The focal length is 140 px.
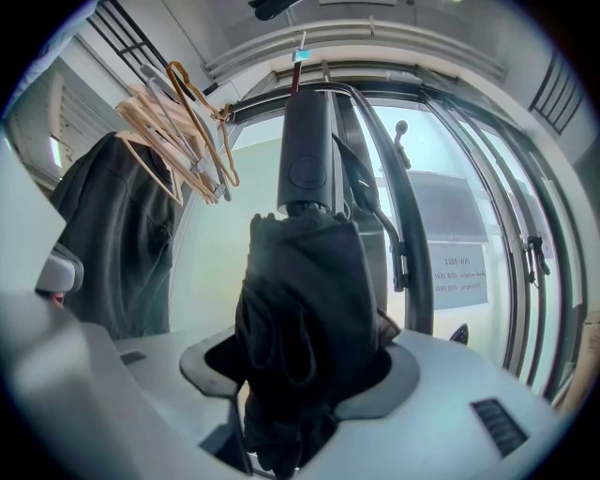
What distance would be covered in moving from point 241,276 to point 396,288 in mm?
515

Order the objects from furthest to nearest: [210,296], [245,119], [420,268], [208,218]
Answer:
[245,119] → [208,218] → [210,296] → [420,268]

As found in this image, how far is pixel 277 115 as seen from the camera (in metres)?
1.02

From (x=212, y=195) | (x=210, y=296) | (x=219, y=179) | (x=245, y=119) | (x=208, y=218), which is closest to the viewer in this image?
(x=219, y=179)

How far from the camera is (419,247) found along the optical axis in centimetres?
9.6

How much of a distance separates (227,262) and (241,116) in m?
1.39

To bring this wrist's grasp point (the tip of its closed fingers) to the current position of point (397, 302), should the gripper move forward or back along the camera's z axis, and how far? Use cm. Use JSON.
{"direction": "forward", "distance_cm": 22.8}

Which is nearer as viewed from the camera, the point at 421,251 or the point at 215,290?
the point at 421,251

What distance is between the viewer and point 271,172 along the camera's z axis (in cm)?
65.9

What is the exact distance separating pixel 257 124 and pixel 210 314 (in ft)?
4.72

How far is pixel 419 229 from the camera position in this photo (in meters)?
0.10

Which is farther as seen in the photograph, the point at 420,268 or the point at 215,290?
the point at 215,290

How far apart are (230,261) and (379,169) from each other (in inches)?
27.84

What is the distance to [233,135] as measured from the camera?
106.4cm

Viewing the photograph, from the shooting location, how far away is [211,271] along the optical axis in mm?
551

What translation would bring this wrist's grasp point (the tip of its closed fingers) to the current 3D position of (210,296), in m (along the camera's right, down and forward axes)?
(-0.368, 0.175, 0.406)

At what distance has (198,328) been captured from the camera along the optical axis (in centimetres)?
48.0

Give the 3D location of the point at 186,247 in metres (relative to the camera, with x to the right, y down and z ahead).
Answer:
(-0.623, 0.026, 0.650)

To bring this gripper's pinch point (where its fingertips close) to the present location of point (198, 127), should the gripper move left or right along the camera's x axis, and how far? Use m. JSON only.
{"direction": "left", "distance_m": 0.228}

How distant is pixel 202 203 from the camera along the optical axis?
0.73 meters

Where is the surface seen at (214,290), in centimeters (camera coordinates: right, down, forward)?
(-35.6, 19.9, 51.8)

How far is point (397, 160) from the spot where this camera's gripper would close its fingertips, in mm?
186

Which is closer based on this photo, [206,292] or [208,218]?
[206,292]

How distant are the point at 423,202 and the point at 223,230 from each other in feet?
2.69

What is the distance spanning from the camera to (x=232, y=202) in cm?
65.8

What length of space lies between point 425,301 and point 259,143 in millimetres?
1063

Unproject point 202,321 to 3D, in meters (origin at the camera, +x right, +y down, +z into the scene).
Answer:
(-0.413, 0.335, 0.486)
